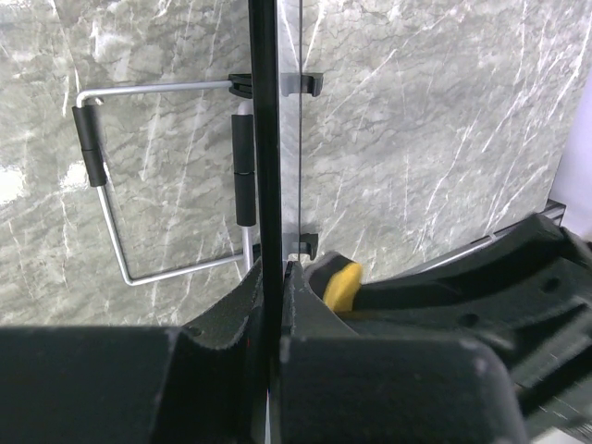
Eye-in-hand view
**how far away is the spot at pixel [324, 332] from the camera in this shot
Report lengths in inches.**
Approximately 3.0 inches.

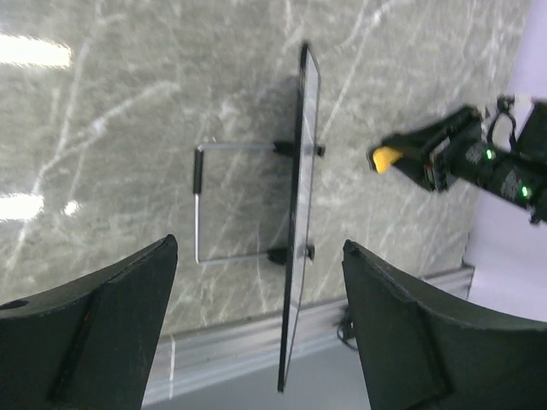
**how far away is the spot at pixel [16, 135] from the camera in this shot
Report lengths in inches.**
Approximately 11.9 inches.

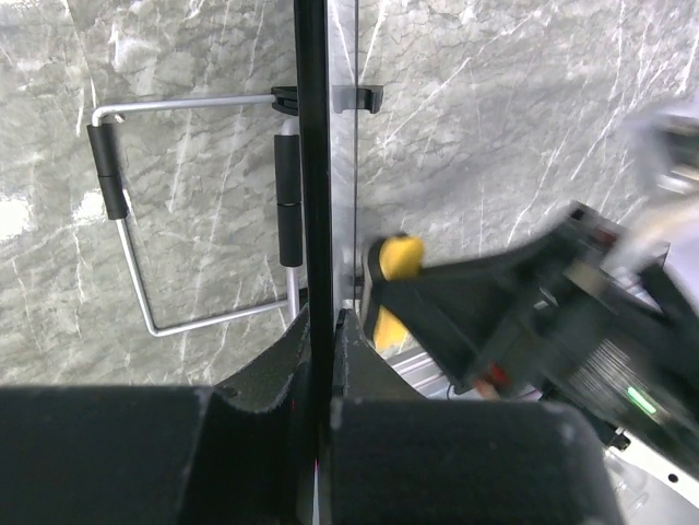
**how far away is the spot at pixel [156, 128] from the camera in this shot
Report lengths in inches.**
Approximately 9.6 inches.

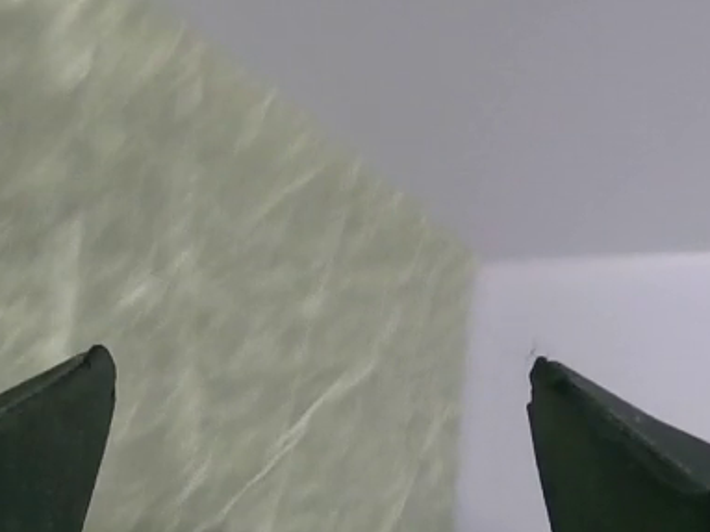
**how far away is the spot at pixel [301, 215] from the camera in this shot
Report lengths in inches.**
Approximately 26.0 inches.

